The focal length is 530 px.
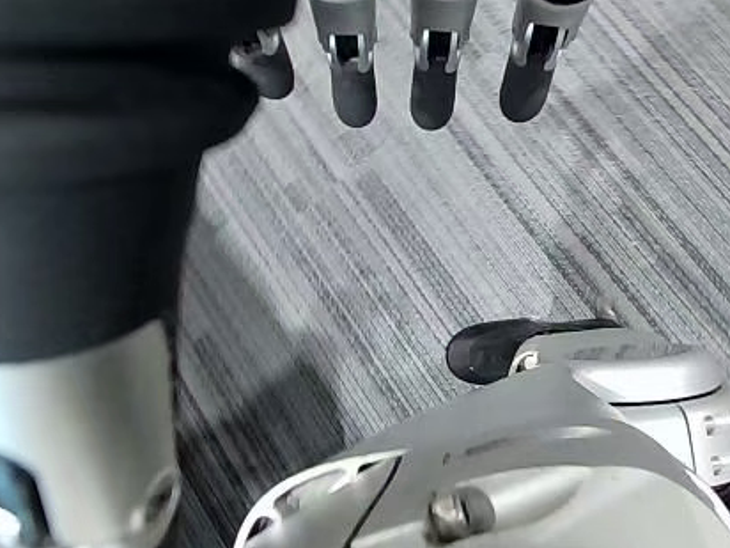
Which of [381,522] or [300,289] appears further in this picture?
[300,289]

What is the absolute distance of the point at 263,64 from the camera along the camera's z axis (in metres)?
0.153

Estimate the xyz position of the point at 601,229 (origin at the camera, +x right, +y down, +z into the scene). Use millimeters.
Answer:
(257, -48, 565)

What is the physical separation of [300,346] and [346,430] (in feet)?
0.354

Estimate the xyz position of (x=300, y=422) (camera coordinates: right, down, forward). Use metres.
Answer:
(-0.073, 0.169, 0.627)

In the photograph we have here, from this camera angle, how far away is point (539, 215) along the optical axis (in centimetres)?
58.2

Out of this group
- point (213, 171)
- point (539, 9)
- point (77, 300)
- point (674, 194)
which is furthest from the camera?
point (213, 171)

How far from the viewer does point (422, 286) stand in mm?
607

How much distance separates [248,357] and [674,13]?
62.7 cm

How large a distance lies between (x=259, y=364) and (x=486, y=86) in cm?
42.3

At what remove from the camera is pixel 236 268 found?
0.666 m

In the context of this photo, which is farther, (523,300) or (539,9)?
(523,300)

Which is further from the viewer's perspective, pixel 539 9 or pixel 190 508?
pixel 190 508

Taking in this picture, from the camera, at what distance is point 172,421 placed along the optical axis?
0.084 m

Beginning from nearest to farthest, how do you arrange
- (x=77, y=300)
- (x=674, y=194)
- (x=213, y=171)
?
(x=77, y=300)
(x=674, y=194)
(x=213, y=171)

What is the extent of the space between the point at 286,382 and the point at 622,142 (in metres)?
0.466

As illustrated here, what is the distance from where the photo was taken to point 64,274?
0.064 metres

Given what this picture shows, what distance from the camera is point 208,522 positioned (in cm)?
64.3

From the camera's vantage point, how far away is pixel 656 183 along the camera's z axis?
555mm

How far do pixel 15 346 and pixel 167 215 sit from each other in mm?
23

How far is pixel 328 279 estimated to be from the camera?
0.635 metres

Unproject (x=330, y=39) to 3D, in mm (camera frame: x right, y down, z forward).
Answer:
(-10, -66, 149)

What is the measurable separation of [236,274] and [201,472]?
9.22 inches
